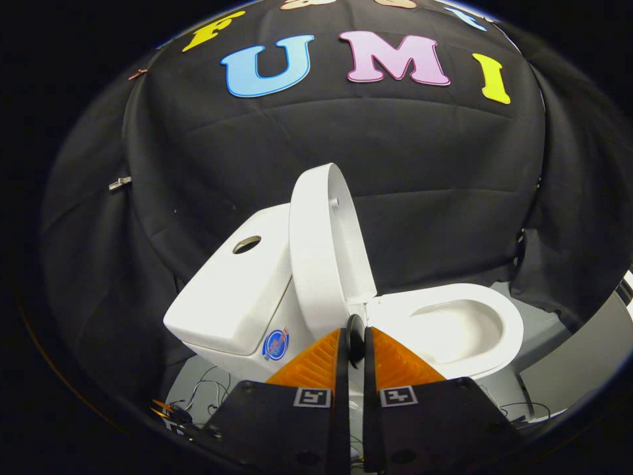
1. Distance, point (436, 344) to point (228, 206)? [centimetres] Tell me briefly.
approx 92.7 centimetres
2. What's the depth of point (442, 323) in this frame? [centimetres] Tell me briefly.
Looks like 52.7 centimetres.
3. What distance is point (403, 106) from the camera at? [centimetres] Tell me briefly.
Around 52.2 centimetres.
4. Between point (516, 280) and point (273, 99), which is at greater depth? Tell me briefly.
My answer is point (516, 280).
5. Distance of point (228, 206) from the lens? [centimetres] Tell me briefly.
It's roughly 78.6 centimetres from the lens.
